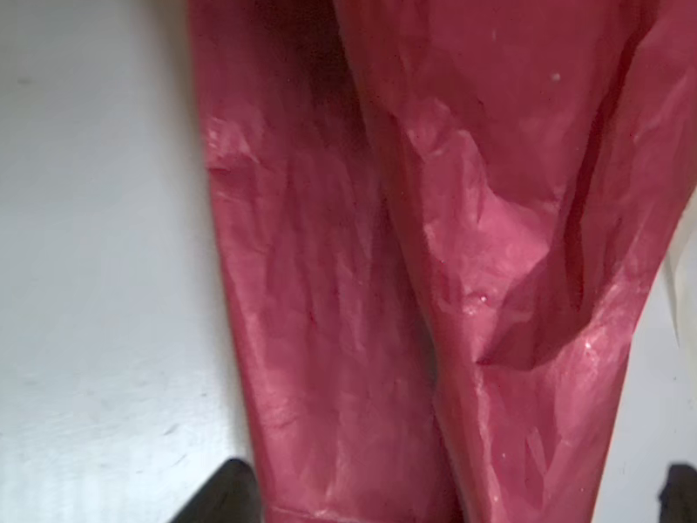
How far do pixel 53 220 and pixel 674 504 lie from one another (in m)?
0.166

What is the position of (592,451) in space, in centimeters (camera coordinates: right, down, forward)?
(10.3, 7.3, 24.1)

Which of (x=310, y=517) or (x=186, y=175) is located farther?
(x=310, y=517)

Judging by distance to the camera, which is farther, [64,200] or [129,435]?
[129,435]

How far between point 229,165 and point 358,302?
2.46 inches

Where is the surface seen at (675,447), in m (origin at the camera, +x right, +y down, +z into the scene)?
(0.209, 0.111, 0.359)

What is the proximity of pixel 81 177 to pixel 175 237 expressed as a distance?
3.0cm

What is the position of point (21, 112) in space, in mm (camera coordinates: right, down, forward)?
(-85, -39, 172)

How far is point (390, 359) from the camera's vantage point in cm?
22.2

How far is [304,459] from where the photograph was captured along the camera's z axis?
0.716 ft

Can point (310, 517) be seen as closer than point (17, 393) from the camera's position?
No

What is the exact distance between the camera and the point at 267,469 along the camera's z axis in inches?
8.45

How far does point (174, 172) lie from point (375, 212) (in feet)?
0.212

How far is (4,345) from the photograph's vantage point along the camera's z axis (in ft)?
0.600

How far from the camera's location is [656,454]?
350 mm

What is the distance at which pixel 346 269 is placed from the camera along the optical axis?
20.7 cm

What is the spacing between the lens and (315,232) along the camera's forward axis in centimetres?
20.1

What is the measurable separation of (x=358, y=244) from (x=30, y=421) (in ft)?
0.334

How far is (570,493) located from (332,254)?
13.3cm

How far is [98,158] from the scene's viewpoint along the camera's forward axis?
18.2 cm

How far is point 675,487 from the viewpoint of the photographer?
0.285ft
